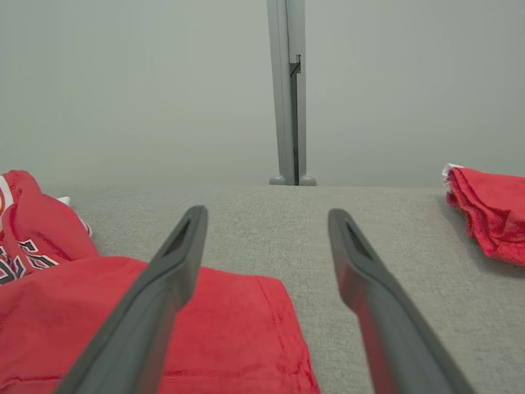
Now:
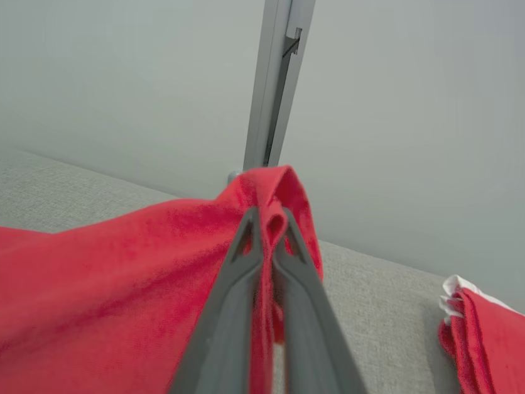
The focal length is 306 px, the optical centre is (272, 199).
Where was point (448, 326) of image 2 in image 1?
[451, 193]
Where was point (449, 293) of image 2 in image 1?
[446, 174]
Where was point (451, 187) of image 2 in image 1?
[447, 138]
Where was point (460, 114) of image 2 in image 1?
[433, 80]
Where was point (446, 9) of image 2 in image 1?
[397, 11]
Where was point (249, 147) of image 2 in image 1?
[280, 153]
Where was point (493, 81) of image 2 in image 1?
[449, 49]
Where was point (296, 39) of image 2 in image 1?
[297, 63]
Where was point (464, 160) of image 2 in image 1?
[449, 114]
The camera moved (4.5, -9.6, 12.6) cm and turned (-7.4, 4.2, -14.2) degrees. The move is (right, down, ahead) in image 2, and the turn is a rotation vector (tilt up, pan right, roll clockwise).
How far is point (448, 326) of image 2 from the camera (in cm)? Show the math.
Match in image 1: (451, 193)
Lens distortion: small
Without the rotation = (451, 193) rotated by (7.4, -4.2, 14.2) degrees = (423, 195)
Shift in y = 195 - 326 = -131 px
Pixels from centre = 195 - 199 = -4 px
Depth = (focal length * move down - pixels from centre * move ahead) / shift = (306 * (-9.6) - (-4) * 12.6) / (-131) = (-2937.6 - (-50.4)) / (-131) = -2887.2 / (-131) = 22.0 cm
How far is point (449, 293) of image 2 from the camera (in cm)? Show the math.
Match in image 1: (446, 174)
Lens distortion: small
Without the rotation = (446, 174) rotated by (7.4, -4.2, 14.2) degrees = (425, 176)
Shift in y = 176 - 293 = -117 px
Pixels from centre = 176 - 199 = -23 px
Depth = (focal length * move down - pixels from centre * move ahead) / shift = (306 * (-9.6) - (-23) * 12.6) / (-117) = (-2937.6 - (-289.8)) / (-117) = -2647.8 / (-117) = 22.6 cm
